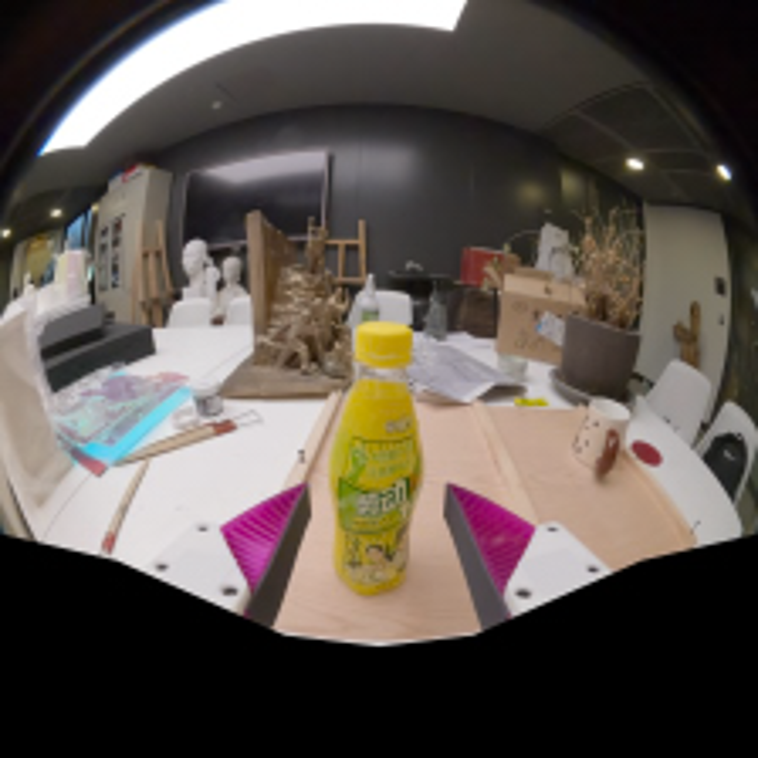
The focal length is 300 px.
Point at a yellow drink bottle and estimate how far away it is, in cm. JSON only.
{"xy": [373, 465], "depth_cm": 15.9}
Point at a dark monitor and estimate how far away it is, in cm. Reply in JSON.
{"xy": [289, 187], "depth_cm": 210.7}
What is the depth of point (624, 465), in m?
0.362
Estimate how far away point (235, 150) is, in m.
1.974
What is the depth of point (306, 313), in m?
0.595
